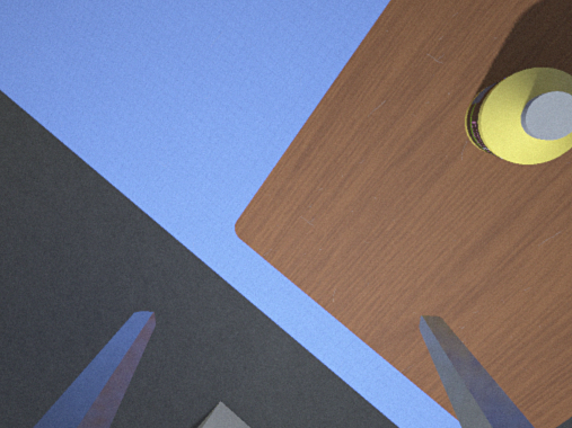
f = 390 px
Query: Which lies at a shorter distance from the camera: point [159, 299] or point [423, 242]? Reply in plain English.
Result: Between point [159, 299] and point [423, 242], the lens is nearest to point [423, 242].
Query: the bottle at [526, 116] vs point [342, 358], which is further away
Reply in plain English.
Result: Measured from the camera, the farther of the bottle at [526, 116] and point [342, 358] is point [342, 358].
Query: Point [456, 73]: less than 60 cm from camera? Reply YES or NO.
Result: YES.
Query: Which is more close to camera, point [537, 141] or point [305, 8]? Reply in plain English.
Result: Looking at point [537, 141] and point [305, 8], what sits nearer the lens is point [537, 141].
Query: Estimate depth: point [440, 383]. Reply in plain English.
Result: The distance from the camera to point [440, 383] comes out to 46.1 cm.
Query: Between point [305, 8] and the bottle at [526, 116], how far is it? Reply in plain English.
Result: The real-world distance between the bottle at [526, 116] and point [305, 8] is approximately 26.1 cm.
